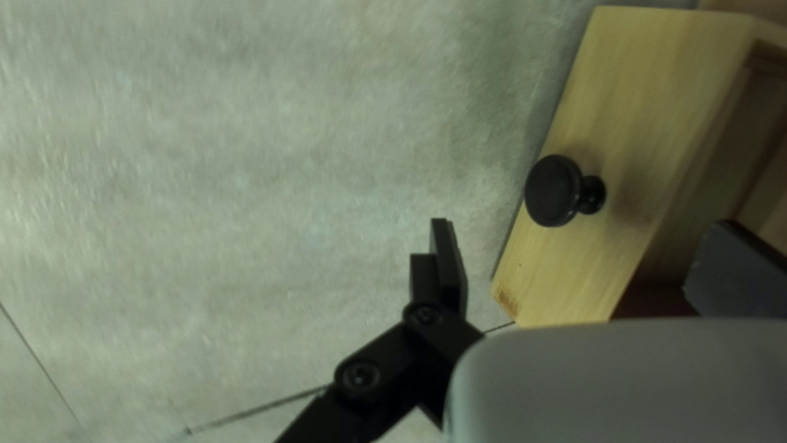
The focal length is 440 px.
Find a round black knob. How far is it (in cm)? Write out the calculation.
Pixel: (553, 190)
Endpoints: (524, 202), (593, 176)
Apparent span = sqrt((593 - 524)**2 + (202 - 176)**2) = 74 px
True span ~ 3.0 cm
Depth = focal length * true span / apparent span = 440 * 3.0 / 74 = 17.8 cm
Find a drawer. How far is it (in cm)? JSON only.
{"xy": [624, 107], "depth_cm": 18.0}
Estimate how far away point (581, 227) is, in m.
0.20
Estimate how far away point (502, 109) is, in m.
0.21
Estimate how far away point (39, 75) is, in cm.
14.3
